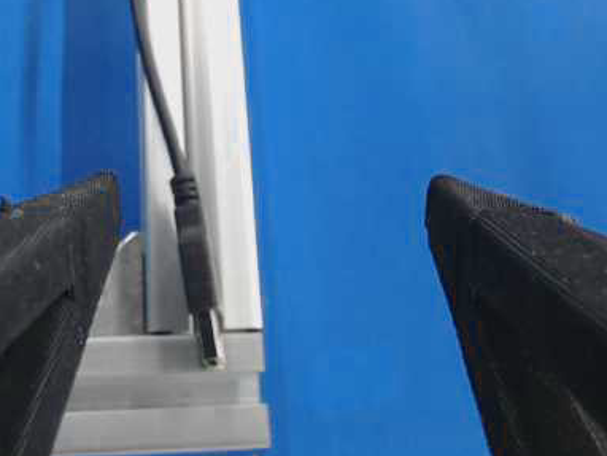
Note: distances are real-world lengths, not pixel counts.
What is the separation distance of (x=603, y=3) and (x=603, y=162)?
69mm

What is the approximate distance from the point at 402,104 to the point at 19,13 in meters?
0.129

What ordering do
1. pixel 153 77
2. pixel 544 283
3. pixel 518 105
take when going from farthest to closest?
pixel 518 105
pixel 153 77
pixel 544 283

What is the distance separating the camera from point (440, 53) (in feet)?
1.148

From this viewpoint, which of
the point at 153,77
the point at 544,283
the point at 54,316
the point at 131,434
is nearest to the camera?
the point at 544,283

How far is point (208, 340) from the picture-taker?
26.0 centimetres

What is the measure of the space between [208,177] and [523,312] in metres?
0.180

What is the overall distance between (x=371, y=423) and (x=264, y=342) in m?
0.038

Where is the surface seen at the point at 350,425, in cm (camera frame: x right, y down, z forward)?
(1.3, 5.5, 28.9)

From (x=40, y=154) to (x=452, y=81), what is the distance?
5.53 inches

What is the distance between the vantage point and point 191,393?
26.1 cm

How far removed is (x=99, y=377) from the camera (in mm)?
256

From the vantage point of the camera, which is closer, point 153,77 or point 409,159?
point 153,77

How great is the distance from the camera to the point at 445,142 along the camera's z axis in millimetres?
335

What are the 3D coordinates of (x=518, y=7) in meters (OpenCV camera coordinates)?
(0.078, -0.080, 0.366)

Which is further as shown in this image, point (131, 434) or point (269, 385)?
point (269, 385)

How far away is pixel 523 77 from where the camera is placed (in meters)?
0.353

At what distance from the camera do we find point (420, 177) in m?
0.327

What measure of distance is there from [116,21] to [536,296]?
247 millimetres

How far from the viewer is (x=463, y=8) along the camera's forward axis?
36.1 cm

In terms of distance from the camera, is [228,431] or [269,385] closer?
[228,431]

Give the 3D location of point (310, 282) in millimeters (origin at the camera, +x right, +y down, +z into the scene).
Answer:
(2, 16, 304)

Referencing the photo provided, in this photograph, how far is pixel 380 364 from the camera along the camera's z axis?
29.8 cm
